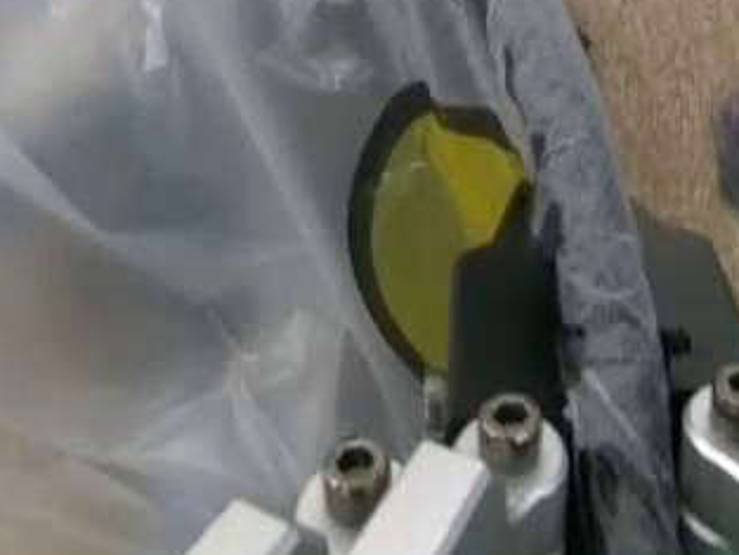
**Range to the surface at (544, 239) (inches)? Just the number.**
4.0

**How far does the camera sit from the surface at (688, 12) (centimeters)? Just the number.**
38.3

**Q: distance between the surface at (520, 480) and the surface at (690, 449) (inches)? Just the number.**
0.8

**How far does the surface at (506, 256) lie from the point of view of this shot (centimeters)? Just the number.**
11.0

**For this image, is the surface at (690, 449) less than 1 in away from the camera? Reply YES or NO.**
NO

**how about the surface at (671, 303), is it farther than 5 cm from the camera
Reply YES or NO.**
YES

